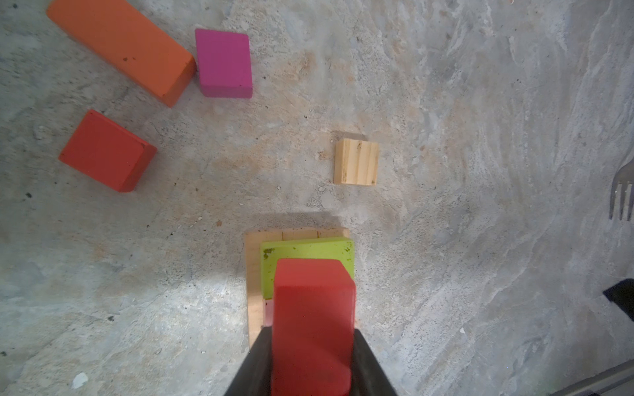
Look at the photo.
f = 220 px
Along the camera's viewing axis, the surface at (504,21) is 21.2 centimetres out.
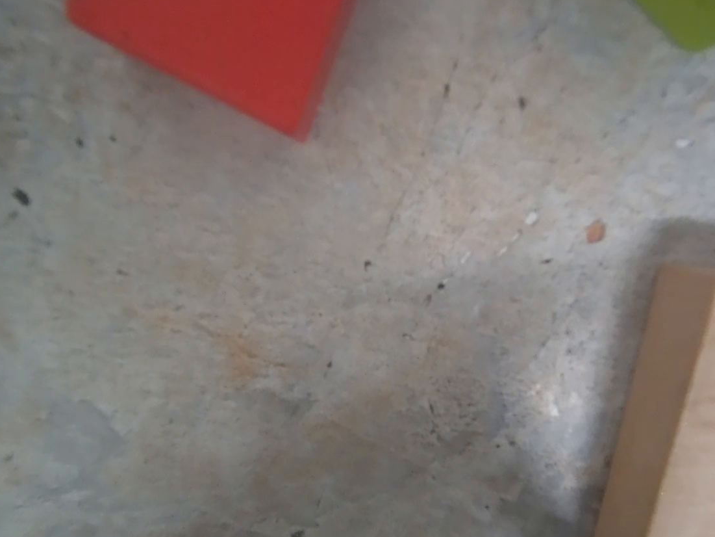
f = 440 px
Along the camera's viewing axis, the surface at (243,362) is 8.2 centimetres out.
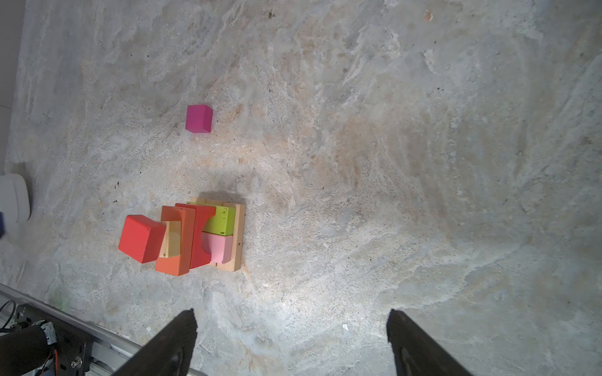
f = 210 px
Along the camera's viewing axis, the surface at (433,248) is 19.9 centimetres out.
